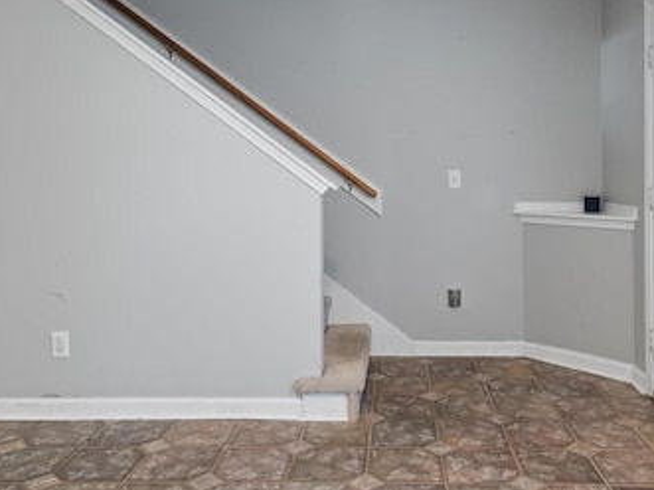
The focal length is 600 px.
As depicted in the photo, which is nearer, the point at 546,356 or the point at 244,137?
the point at 244,137

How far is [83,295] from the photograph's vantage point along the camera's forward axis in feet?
9.32

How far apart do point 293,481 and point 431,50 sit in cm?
246

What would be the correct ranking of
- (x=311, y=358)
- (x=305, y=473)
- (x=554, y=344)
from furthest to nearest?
(x=554, y=344), (x=311, y=358), (x=305, y=473)

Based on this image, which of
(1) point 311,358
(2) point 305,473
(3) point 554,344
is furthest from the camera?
(3) point 554,344

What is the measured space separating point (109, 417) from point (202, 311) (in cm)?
62

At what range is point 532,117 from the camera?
137 inches

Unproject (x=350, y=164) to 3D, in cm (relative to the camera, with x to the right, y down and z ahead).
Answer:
(15, -49, 362)

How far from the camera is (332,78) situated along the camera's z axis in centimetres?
356

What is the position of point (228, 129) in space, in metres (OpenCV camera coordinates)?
(-0.44, -0.52, 2.70)

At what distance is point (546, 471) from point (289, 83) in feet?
8.08

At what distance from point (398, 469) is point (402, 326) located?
143cm

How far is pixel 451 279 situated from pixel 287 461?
1.64 m

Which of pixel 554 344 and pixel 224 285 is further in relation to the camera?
pixel 554 344

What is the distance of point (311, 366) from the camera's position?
280cm

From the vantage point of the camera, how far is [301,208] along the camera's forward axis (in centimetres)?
273

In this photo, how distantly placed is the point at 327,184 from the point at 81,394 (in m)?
1.45

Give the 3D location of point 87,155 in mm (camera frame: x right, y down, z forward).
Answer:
(-1064, -413, 2762)

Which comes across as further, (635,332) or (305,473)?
(635,332)

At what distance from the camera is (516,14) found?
3413 millimetres

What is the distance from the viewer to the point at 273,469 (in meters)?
2.36

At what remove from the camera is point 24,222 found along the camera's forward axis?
9.21 ft

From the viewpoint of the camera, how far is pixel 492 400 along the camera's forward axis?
294cm
